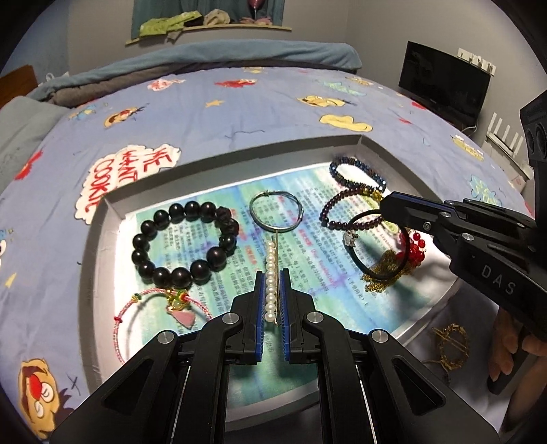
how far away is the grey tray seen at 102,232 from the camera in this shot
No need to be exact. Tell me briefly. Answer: About 5 in from the camera.
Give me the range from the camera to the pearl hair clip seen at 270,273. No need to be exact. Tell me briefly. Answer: I'd estimate 5 in.
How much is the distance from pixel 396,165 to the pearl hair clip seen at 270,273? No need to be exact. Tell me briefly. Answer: Estimated: 7 in.
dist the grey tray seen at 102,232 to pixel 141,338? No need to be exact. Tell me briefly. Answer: roughly 4 in
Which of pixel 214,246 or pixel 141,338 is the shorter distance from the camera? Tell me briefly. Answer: Pixel 141,338, by the look of it.
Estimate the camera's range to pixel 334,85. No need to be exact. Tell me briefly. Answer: It's roughly 23 in from the lens.
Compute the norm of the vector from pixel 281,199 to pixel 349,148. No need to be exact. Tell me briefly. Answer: Looks like 5 in.
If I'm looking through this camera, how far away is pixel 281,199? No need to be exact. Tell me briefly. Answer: Depth: 8 in.
